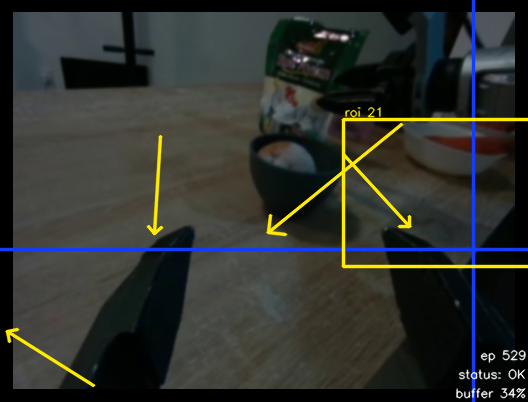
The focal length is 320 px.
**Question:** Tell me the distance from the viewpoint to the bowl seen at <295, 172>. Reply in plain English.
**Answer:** Approximately 274mm.

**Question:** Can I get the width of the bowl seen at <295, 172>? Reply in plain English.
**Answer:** Around 84mm, I'd say.

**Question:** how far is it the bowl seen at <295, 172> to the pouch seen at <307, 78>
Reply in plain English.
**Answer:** Close to 238mm.

